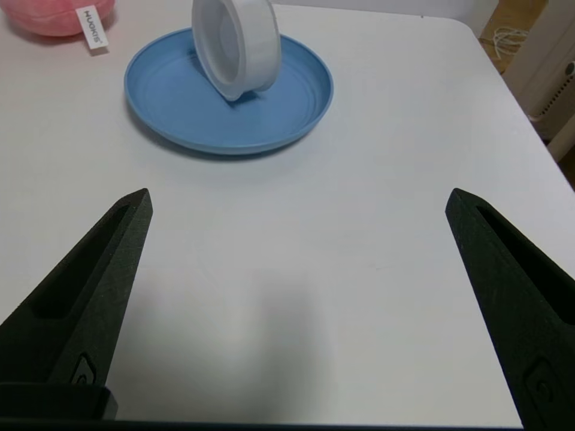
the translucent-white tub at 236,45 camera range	0.335 m
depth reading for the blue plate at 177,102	0.377 m
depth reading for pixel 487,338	0.268 m
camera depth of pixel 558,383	0.072 m
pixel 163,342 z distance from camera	0.239 m
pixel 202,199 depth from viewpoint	0.312 m
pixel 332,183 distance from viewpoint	0.339 m
